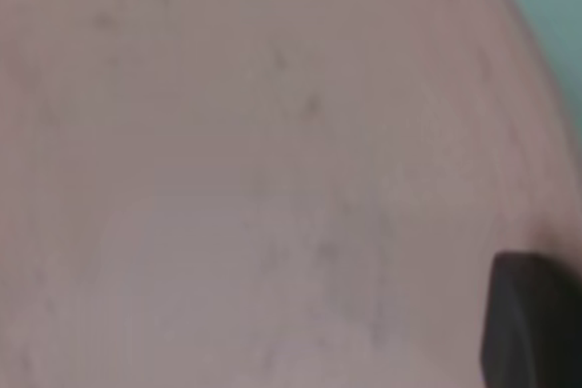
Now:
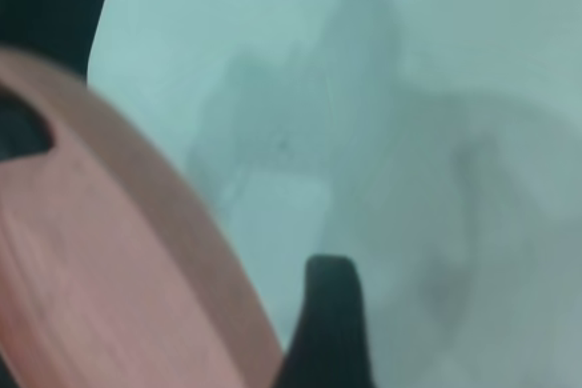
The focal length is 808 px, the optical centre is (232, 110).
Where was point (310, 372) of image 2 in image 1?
on the gripper
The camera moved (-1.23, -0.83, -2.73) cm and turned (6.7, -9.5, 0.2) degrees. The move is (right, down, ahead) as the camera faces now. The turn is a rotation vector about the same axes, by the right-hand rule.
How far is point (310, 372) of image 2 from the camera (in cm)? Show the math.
Same point in image 1: it moves with the camera, so can't triangulate
Estimated depth ≈ 9.1 cm
